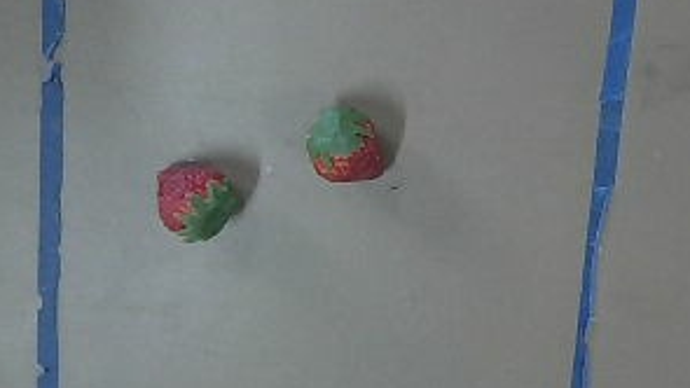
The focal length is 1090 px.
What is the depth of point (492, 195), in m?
0.482
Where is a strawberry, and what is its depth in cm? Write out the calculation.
Location: (342, 139)
Opposite edges: (331, 109), (353, 180)
Apparent span = sqrt((353 - 331)^2 + (180 - 109)^2) = 74 px
True span ≈ 3.1 cm
Depth = focal length * true span / apparent span = 1090 * 3.1 / 74 = 45.7 cm
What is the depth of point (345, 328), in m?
0.493
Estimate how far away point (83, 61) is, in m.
0.470
